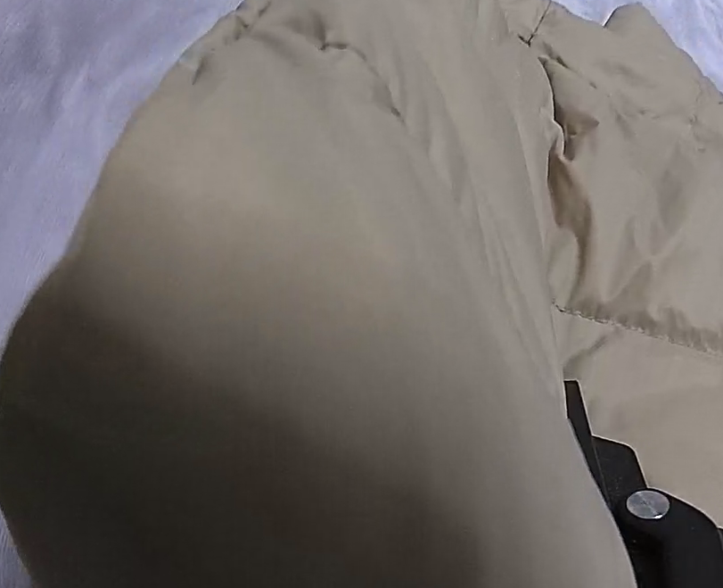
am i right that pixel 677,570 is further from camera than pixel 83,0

no

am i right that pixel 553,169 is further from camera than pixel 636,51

no

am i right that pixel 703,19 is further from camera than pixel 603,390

yes

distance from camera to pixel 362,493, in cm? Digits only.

6.1

